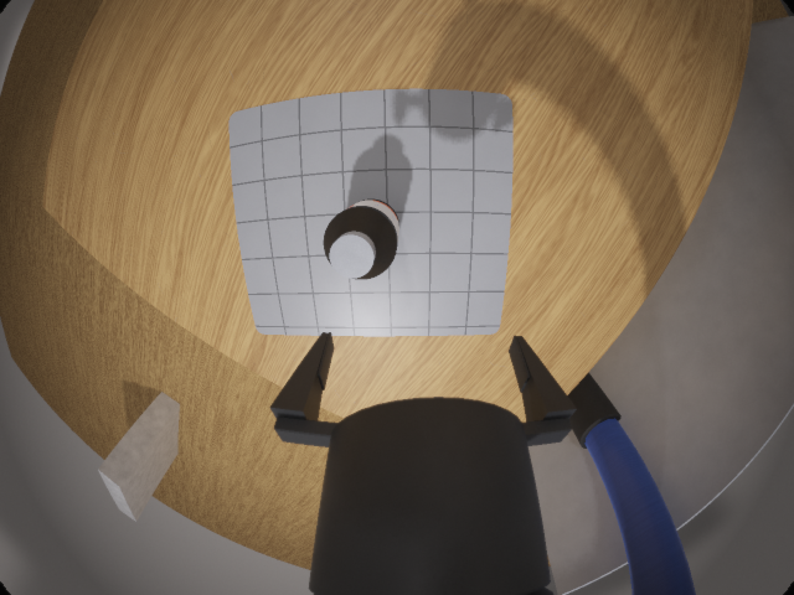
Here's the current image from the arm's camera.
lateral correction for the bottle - Left
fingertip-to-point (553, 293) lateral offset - Right: 6.9 inches
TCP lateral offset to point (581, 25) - Right: 7.7 inches
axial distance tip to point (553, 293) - 7.1 inches
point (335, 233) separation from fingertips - 4.6 inches
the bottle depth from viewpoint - 7.7 inches
